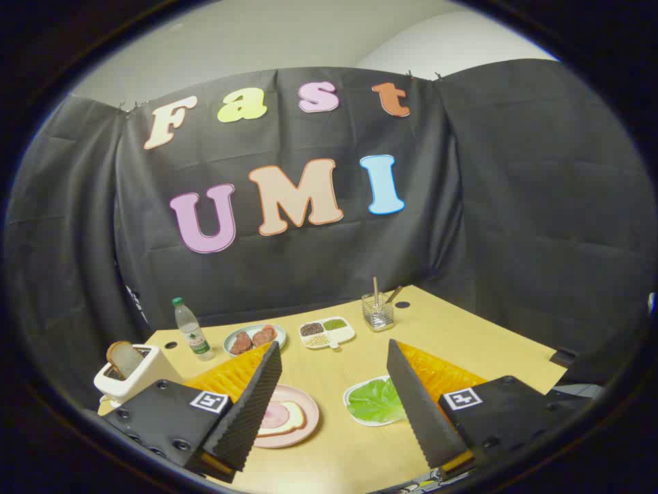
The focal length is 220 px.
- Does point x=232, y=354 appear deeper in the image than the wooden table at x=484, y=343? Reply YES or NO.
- YES
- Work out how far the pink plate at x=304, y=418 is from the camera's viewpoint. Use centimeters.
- Approximately 29.1 centimeters.
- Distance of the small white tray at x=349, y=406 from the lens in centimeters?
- I'd say 32.7 centimeters.
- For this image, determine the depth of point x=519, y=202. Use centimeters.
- It's 66.2 centimeters away.
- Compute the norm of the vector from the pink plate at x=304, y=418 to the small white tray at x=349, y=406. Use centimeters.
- Just about 9.2 centimeters.
